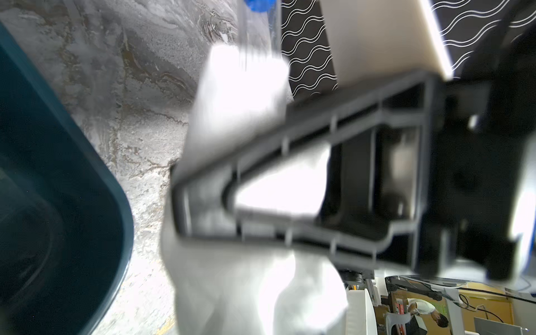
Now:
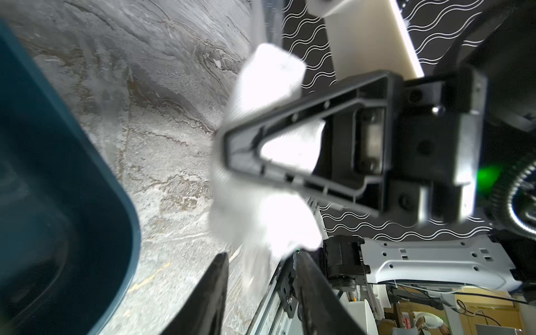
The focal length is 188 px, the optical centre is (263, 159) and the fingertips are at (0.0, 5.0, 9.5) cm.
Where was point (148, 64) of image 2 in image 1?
[146, 32]
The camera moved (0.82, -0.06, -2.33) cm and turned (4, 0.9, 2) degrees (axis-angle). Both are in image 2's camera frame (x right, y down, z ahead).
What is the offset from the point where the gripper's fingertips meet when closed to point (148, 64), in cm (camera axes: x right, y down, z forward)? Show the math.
In image 1: (146, 32)
Lens distortion: small, but non-square pixels can throw off triangulation
Estimated depth ≈ 23.6 cm
Right of the camera ≈ -14.5 cm
Down from the camera ≈ -11.1 cm
From the fingertips = (right, down, depth) - fingertips = (-14.5, -11.1, 23.6) - (0.0, 5.0, 9.5) = (-14.5, -16.1, 14.1) cm
Would closing now pinch that exact spot? no
